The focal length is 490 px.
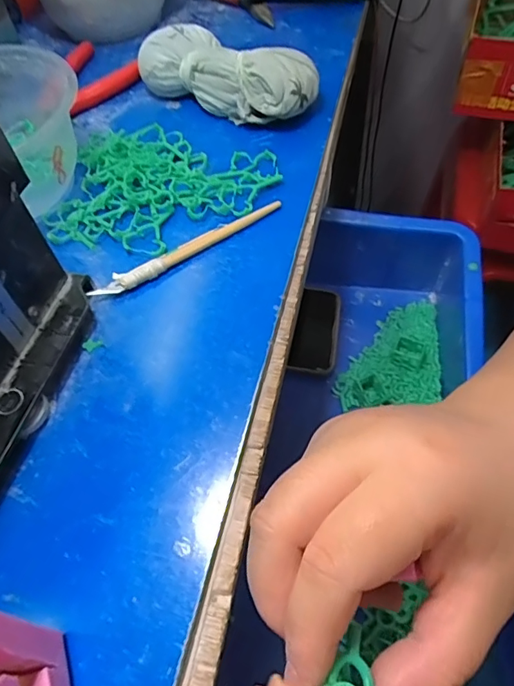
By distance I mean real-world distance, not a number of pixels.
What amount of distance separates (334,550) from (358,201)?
0.929 m

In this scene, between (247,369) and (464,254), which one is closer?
(247,369)

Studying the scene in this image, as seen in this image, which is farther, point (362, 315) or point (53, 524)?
point (362, 315)

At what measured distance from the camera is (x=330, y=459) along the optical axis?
0.148 m

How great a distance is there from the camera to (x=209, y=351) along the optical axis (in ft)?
0.810

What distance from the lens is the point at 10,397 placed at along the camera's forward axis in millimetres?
224

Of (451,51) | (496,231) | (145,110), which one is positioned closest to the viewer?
(145,110)

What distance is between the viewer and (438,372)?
382mm

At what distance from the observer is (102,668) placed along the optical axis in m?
0.176

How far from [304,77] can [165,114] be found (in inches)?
4.28

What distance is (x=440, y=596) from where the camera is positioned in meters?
0.149

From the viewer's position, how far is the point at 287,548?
14.2 cm

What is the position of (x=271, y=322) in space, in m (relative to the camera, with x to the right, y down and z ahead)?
(0.007, -0.011, 0.253)

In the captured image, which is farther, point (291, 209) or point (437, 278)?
point (437, 278)

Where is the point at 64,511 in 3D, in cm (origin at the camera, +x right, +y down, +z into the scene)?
(-8.1, 7.1, 20.9)

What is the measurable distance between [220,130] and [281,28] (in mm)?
150

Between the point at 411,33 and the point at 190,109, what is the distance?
574 millimetres

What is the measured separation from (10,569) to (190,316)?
0.138 metres

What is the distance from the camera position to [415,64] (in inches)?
32.65

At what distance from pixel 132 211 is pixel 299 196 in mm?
104

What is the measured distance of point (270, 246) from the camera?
0.925ft

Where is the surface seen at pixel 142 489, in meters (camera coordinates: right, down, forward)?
(-0.049, 0.062, 0.210)

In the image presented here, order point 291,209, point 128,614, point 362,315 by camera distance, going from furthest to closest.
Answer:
point 362,315 → point 291,209 → point 128,614
